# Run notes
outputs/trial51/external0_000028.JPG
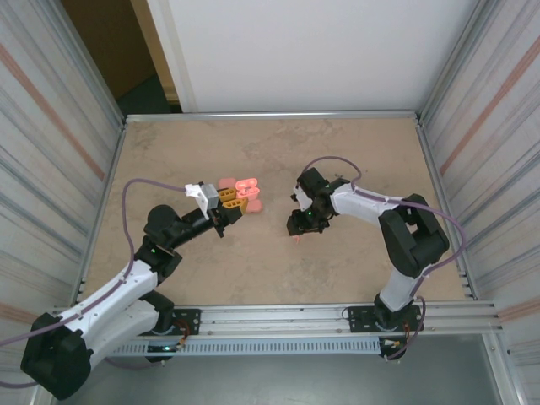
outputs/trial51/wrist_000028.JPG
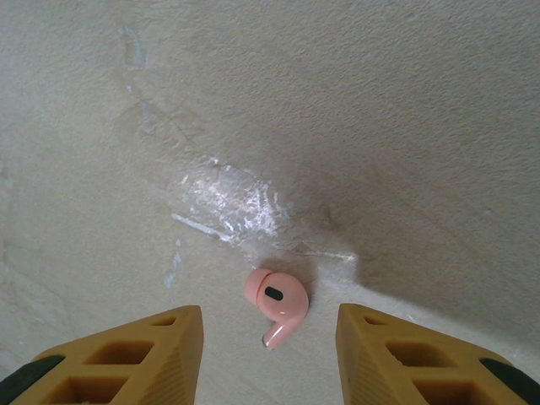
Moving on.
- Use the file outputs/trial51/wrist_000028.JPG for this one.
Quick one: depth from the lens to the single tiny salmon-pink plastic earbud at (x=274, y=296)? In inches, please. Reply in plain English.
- It's roughly 4.1 inches from the lens.
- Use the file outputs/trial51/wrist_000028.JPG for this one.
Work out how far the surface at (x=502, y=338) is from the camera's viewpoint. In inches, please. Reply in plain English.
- Roughly 3.7 inches from the viewpoint.
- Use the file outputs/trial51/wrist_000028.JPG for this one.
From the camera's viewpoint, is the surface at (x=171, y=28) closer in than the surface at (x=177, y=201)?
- yes
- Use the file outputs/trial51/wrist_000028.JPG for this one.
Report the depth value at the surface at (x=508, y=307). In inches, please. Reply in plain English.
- It's 3.5 inches away.
